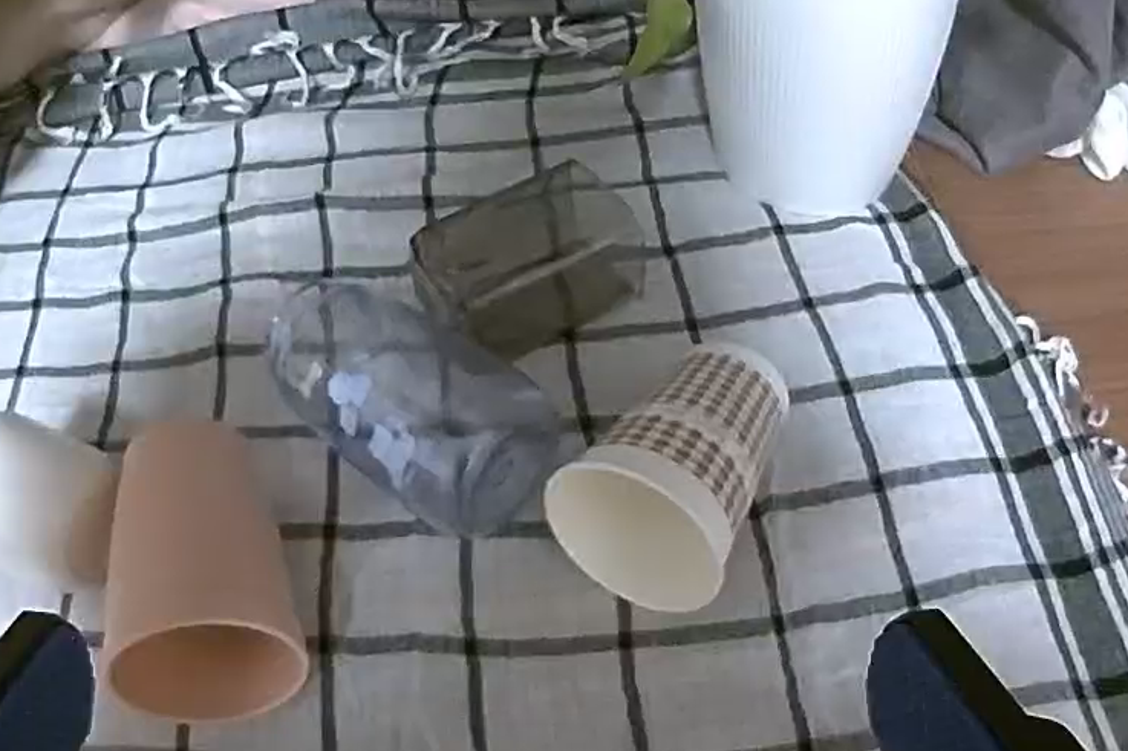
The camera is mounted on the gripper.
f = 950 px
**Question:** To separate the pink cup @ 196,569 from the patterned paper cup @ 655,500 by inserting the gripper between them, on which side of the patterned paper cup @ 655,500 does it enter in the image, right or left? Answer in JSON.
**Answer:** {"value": "left"}

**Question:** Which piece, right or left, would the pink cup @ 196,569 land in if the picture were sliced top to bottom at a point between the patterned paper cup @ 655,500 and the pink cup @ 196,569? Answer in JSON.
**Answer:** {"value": "left"}

